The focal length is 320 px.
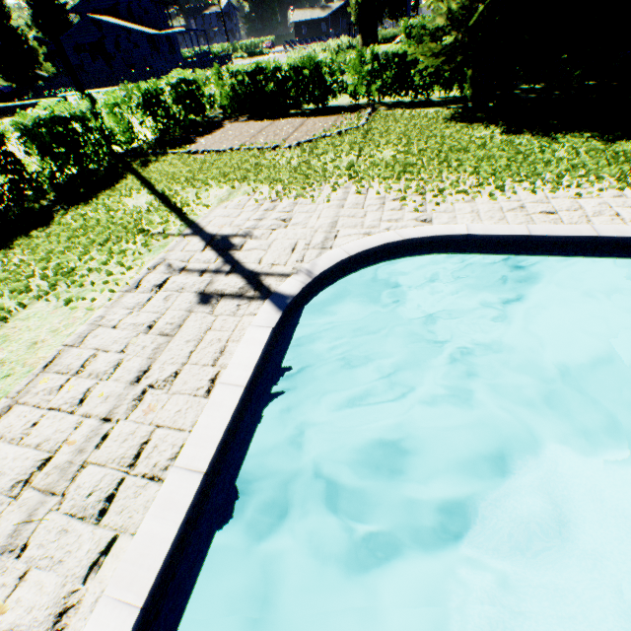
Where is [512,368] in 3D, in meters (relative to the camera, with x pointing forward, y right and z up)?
(6.30, 3.93, -1.05)

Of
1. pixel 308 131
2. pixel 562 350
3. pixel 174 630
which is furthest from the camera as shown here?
pixel 308 131

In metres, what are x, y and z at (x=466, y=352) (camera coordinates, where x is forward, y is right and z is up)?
(6.54, 3.14, -0.77)

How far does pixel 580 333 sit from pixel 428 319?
2.57m

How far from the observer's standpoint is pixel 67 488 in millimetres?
2619

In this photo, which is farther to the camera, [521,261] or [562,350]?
[562,350]

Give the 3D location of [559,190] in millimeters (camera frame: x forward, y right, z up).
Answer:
(5602, 4332, 2214)

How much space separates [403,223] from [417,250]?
0.58 metres

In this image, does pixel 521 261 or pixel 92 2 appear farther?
pixel 92 2

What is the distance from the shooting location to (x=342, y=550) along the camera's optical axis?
4.54 metres

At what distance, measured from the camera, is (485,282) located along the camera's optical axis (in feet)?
17.6

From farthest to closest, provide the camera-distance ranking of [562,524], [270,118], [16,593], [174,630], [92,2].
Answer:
[92,2] → [270,118] → [562,524] → [174,630] → [16,593]

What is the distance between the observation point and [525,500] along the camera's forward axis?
182 inches

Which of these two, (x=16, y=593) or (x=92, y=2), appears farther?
(x=92, y=2)

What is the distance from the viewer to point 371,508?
16.0 ft

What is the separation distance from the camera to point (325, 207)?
6156mm

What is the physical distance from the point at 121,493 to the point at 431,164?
787cm

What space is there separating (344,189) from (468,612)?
7.05 metres

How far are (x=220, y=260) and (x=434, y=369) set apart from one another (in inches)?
186

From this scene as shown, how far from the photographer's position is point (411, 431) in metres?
5.68

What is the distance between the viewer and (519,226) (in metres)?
4.80

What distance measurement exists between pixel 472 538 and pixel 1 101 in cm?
5730

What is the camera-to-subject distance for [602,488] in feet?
15.0
